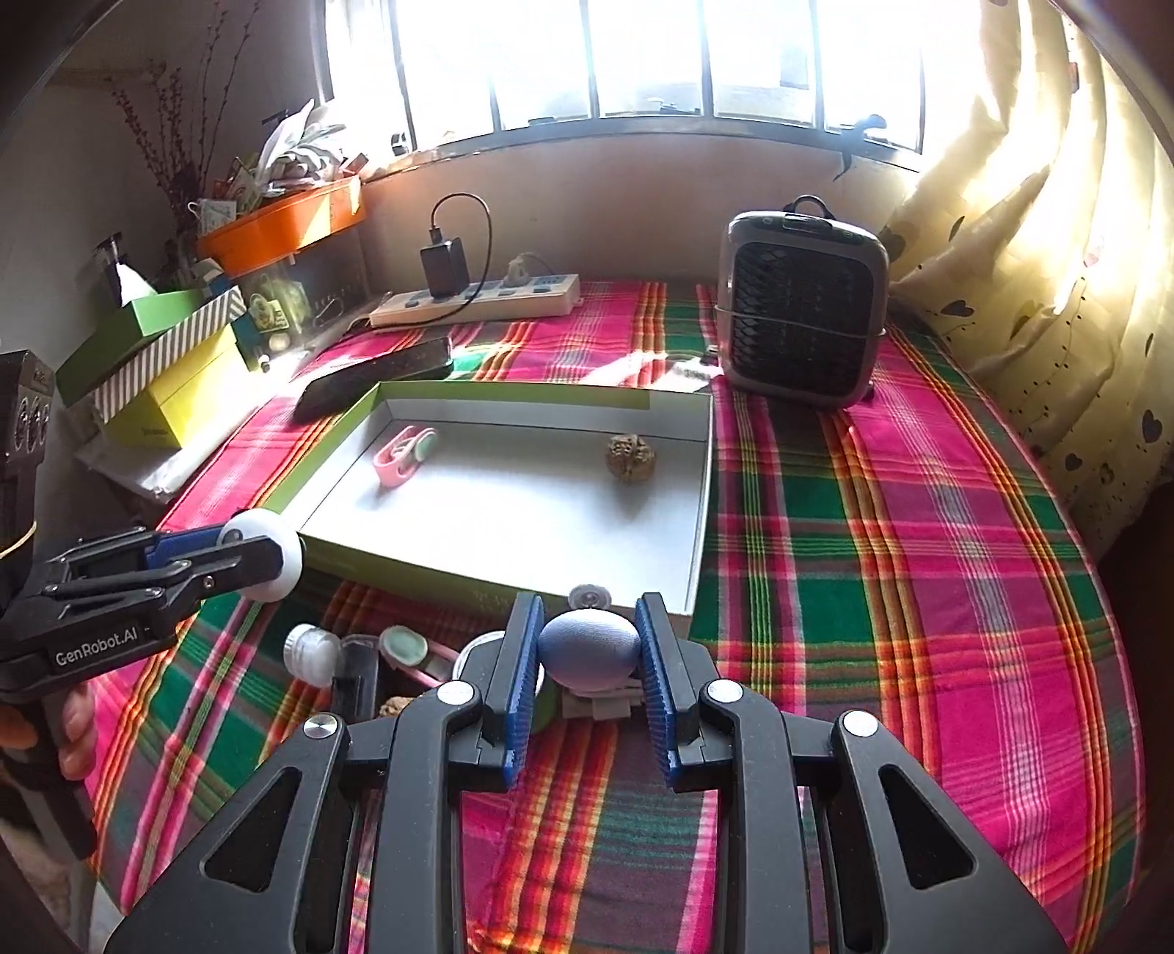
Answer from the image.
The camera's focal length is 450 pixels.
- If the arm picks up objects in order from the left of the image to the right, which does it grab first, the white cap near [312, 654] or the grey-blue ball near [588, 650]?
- the white cap
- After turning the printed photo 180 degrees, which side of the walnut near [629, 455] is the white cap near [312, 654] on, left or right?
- right
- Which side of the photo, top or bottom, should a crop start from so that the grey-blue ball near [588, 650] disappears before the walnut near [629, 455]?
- bottom
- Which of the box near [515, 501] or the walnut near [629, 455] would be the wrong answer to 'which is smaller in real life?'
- the box
